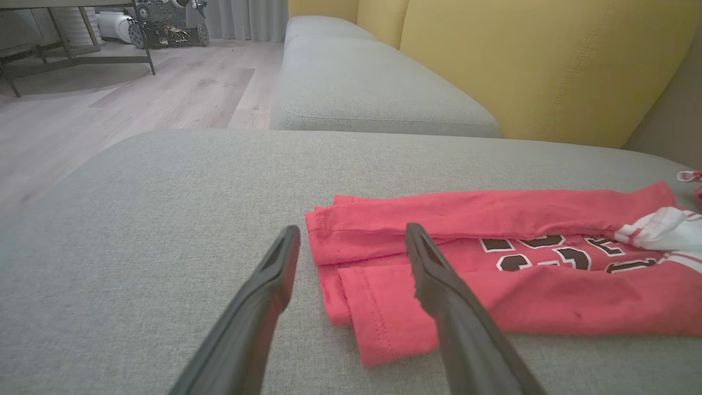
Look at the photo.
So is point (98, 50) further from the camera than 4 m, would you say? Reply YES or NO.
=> NO
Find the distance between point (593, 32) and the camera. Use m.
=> approximately 0.499 m
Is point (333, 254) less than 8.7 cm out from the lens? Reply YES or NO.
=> NO
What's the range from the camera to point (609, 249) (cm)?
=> approximately 22.2 cm
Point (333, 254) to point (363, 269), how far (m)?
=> approximately 0.025 m
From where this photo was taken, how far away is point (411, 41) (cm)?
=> approximately 127.6 cm
